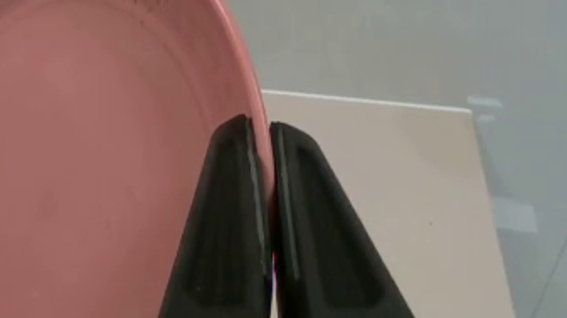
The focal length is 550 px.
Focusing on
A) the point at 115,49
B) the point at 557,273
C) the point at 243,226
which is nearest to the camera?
the point at 243,226

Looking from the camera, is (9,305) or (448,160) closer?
(9,305)

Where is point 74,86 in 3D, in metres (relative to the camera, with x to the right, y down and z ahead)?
(-0.066, -0.023, 0.167)

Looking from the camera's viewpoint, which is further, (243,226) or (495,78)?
(495,78)

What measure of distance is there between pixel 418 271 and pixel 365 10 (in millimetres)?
300

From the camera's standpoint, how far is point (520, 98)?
68.0cm

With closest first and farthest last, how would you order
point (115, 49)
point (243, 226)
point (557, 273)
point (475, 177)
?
1. point (243, 226)
2. point (115, 49)
3. point (475, 177)
4. point (557, 273)

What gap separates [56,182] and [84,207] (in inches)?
0.57

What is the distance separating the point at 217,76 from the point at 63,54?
6.4cm

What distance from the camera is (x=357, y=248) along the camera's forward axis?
8.9cm

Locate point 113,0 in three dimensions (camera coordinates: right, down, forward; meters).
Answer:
(-0.050, -0.047, 0.158)

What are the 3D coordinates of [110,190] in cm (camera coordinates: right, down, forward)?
(-5.3, 1.0, 16.2)

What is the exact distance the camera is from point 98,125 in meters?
0.164

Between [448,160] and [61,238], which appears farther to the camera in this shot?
[448,160]

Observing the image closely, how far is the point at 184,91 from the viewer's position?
148 mm

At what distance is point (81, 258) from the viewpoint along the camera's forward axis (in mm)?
166

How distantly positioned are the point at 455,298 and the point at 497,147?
275 millimetres

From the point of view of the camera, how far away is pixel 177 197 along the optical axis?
0.151 meters

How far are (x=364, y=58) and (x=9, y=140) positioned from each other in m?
0.552

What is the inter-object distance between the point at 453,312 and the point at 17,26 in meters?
0.440

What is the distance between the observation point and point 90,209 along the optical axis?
0.542 feet

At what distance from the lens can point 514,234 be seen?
0.795m

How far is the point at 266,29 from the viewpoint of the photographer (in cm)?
68.3
